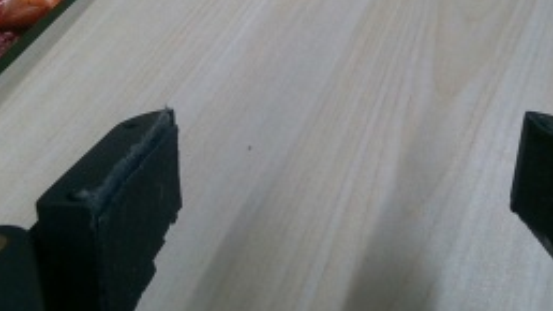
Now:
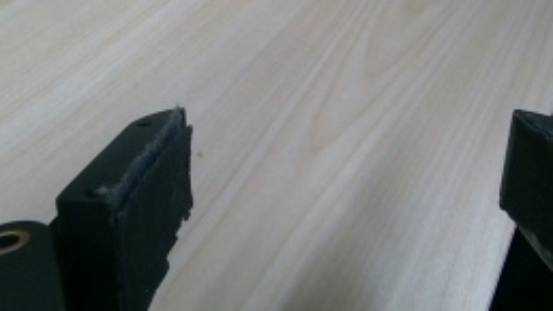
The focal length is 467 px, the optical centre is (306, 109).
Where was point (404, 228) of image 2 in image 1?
out of view
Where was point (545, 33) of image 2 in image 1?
out of view
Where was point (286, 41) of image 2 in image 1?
[290, 180]
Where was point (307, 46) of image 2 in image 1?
[319, 181]
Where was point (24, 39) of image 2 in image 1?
out of view
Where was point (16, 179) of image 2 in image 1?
out of view
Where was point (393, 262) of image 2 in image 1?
out of view
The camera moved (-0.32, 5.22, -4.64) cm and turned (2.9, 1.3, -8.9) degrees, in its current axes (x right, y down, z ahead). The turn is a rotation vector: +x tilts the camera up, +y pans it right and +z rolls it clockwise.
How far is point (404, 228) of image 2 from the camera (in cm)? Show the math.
Same point in image 1: out of view, so can't triangulate
Depth: about 14.8 cm
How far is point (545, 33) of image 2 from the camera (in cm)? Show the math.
Same point in image 1: out of view, so can't triangulate
Depth: about 21.1 cm
